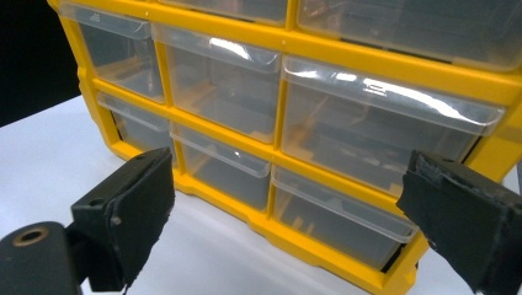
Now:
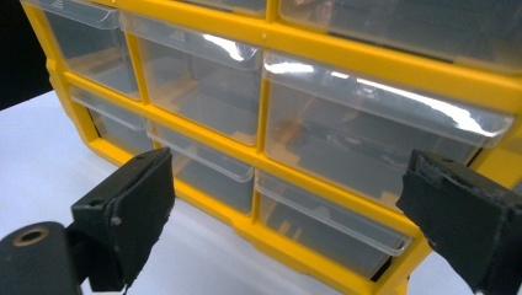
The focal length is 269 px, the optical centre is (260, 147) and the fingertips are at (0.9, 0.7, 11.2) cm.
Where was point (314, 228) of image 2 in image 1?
[327, 219]
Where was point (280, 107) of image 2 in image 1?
[294, 109]
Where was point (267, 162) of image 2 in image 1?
[284, 158]
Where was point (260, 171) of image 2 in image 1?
[276, 166]
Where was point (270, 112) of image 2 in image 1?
[286, 111]
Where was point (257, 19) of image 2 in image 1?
[278, 27]
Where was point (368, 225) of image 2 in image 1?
[378, 215]
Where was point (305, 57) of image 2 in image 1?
[320, 60]
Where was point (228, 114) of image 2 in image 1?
[246, 115]
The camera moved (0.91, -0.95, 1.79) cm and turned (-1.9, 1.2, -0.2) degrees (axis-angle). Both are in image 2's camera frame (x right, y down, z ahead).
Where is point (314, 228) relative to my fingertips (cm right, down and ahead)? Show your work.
Same point in image 1: (327, 219)
Lens distortion: small, but the parallax is too slight for a reliable depth
Depth ≈ 22.5 cm
Right of the camera = (x - centre x) * depth / focal length = (314 - 260) * 22.5 / 269 = 4.5 cm
Down from the camera = (y - centre y) * depth / focal length = (228 - 147) * 22.5 / 269 = 6.8 cm
Offset = (right, down, depth) - fingertips = (4.5, 6.8, 22.5) - (0.9, 0.7, 11.2) = (3.6, 6.1, 11.3) cm
Is that point where the fingertips would close? no
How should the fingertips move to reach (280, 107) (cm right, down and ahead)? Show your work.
Same point in image 1: (294, 109)
Lens distortion: small
Without the rotation = (294, 109) rotated by (1.9, -1.2, 0.2) degrees = (289, 100)
Parallax in x = 289 - 280 = 9 px, too small to triangulate
Depth ≈ 17.3 cm
Right of the camera = (x - centre x) * depth / focal length = (280 - 260) * 17.3 / 269 = 1.3 cm
Down from the camera = (y - centre y) * depth / focal length = (107 - 147) * 17.3 / 269 = -2.6 cm
Offset = (right, down, depth) - fingertips = (1.3, -2.6, 17.3) - (0.9, 0.7, 11.2) = (0.4, -3.3, 6.1) cm
Is that point where the fingertips would close? no
